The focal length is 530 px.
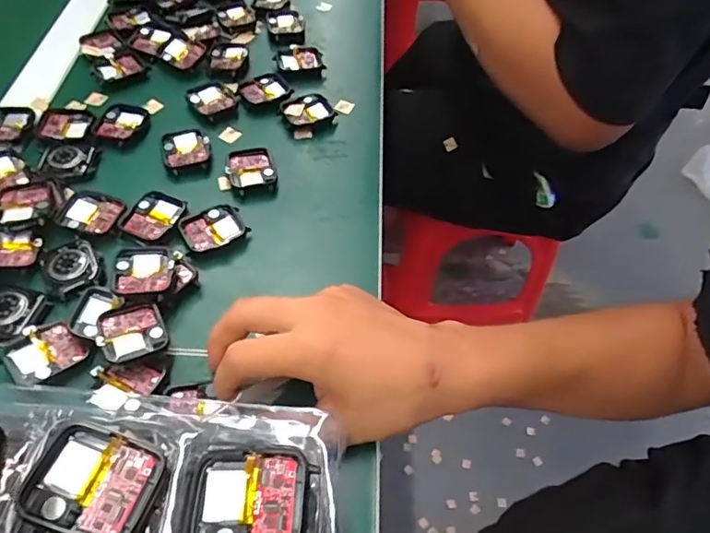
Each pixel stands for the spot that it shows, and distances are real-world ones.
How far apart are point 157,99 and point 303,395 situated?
0.320 m

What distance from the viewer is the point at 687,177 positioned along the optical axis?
150.4 cm

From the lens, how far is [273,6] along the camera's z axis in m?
0.560

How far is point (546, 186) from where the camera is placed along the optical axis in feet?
2.194

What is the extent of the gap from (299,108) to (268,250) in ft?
0.472

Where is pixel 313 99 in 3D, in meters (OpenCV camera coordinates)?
(-0.037, -0.147, 0.466)

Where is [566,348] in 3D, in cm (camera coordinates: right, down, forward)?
(13.9, 5.4, 34.8)

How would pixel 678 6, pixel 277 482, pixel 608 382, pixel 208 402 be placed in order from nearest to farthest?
1. pixel 277 482
2. pixel 208 402
3. pixel 608 382
4. pixel 678 6

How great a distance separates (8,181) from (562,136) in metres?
0.455

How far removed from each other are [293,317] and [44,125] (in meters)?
0.303

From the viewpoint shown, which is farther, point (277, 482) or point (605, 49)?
point (605, 49)

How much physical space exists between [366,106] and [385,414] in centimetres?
30.4

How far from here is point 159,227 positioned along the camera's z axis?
15.01 inches

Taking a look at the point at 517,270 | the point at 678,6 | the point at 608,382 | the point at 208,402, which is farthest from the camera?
the point at 517,270

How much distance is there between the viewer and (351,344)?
0.281 metres

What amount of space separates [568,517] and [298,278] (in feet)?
0.913

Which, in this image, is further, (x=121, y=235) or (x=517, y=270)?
(x=517, y=270)

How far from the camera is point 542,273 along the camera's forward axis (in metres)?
1.002

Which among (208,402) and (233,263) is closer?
(208,402)

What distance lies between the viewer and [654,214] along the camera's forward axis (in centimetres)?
142.0

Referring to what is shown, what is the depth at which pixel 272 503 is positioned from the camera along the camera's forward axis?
0.618ft

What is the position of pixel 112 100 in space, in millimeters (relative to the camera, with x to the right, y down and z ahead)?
(-213, -145, 463)

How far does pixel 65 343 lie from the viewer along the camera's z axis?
1.066ft
